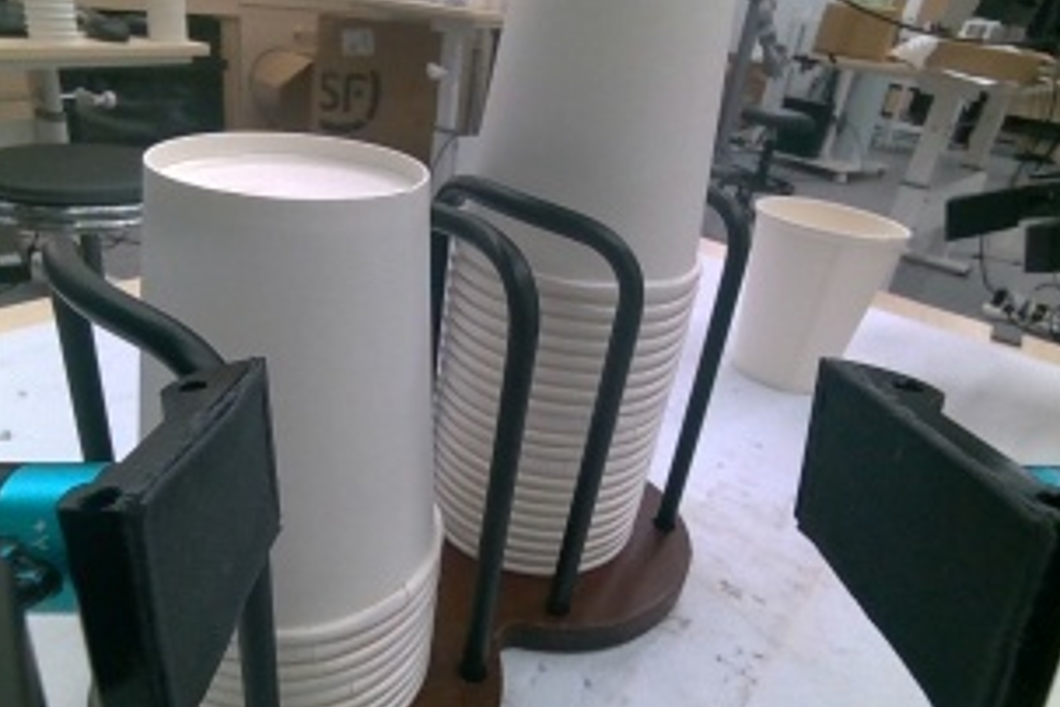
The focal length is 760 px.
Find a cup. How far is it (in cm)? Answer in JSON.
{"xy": [823, 250], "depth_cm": 38.0}
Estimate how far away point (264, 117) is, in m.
2.680
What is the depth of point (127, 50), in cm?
137.4
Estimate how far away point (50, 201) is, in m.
0.967
